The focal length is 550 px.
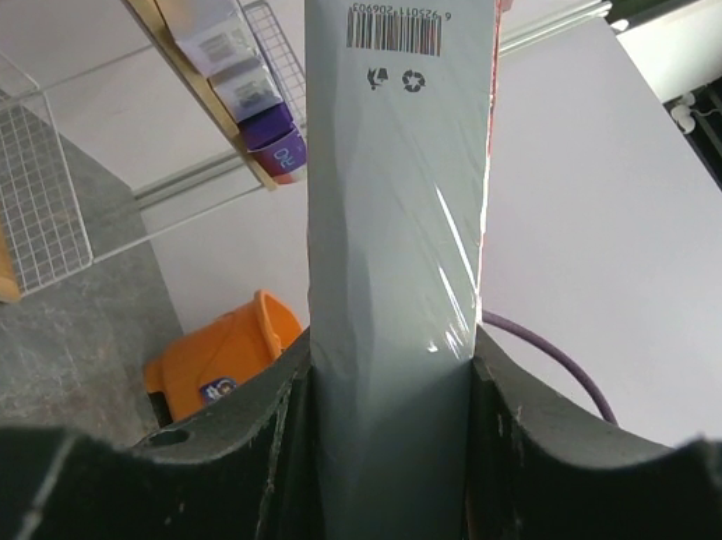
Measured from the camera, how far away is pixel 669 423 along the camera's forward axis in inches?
32.73

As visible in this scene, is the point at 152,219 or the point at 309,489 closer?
the point at 309,489

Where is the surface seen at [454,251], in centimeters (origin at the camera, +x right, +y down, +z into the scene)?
(1.8, -0.4, 10.6)

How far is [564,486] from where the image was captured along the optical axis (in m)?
0.049

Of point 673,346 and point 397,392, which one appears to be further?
point 673,346

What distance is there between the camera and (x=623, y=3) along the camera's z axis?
56.88 inches

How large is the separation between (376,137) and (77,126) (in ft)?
2.603

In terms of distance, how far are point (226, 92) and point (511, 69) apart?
2.539 ft

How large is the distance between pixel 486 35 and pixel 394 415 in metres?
0.076

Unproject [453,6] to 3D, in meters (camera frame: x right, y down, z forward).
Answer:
(0.018, -0.050, 0.103)

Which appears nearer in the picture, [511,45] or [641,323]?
[641,323]

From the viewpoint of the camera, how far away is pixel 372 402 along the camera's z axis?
0.352 ft

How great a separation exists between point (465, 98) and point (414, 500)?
8.1 centimetres

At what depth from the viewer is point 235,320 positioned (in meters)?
0.679

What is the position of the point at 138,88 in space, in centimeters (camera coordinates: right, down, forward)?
(-29.9, -24.6, 75.6)

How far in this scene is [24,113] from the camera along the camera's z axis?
0.549m

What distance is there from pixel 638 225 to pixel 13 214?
88.4 cm

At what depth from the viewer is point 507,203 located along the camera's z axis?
3.065 ft

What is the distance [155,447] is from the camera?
0.070m

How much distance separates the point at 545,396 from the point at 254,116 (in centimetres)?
34.8

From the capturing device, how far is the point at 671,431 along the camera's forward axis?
32.61 inches

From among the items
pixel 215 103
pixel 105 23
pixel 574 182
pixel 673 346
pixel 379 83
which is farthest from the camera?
pixel 574 182

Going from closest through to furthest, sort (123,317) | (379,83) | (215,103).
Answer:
(379,83)
(215,103)
(123,317)
